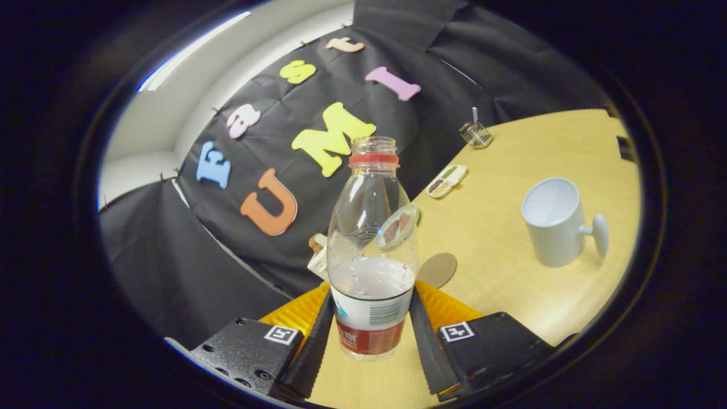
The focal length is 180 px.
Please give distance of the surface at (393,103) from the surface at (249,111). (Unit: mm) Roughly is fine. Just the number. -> 824
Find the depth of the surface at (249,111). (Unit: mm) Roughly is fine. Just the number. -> 744
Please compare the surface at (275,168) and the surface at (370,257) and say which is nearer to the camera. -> surface at (370,257)
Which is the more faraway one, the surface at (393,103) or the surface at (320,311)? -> surface at (393,103)
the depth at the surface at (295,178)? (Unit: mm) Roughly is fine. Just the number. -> 811
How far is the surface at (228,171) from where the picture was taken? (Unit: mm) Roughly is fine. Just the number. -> 776
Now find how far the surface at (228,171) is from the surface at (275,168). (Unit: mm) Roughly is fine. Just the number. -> 324
